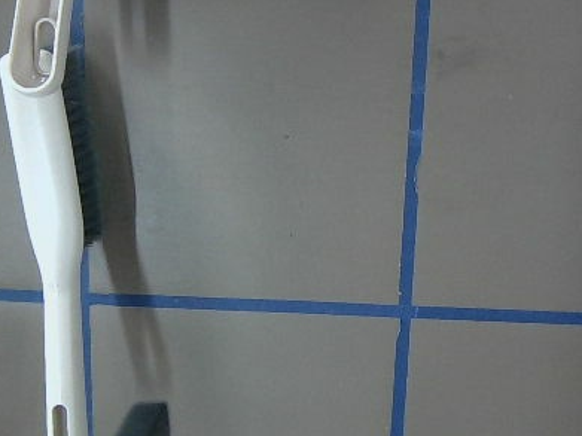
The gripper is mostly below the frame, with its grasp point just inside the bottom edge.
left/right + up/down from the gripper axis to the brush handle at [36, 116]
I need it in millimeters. The gripper should go 202 mm left and 63 mm up.
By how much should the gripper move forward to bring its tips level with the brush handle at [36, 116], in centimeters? That'd be 29.6 cm.
